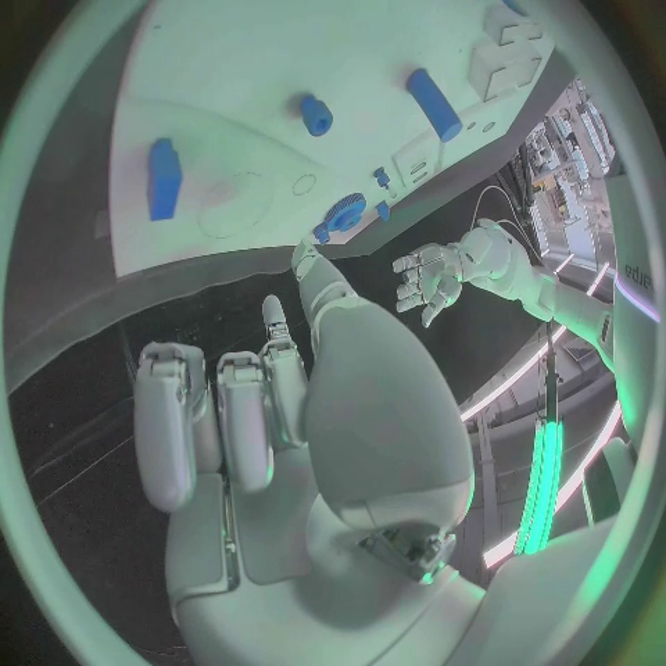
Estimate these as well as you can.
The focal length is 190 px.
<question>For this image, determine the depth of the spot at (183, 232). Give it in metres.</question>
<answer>0.106 m</answer>
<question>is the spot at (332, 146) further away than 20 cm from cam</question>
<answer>No</answer>
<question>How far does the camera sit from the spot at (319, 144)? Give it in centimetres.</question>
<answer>9.7 cm</answer>
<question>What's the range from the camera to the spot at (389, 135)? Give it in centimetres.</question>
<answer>12.6 cm</answer>
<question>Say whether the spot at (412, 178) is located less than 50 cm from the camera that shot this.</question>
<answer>Yes</answer>
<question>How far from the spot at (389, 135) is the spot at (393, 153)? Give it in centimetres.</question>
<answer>3.9 cm</answer>
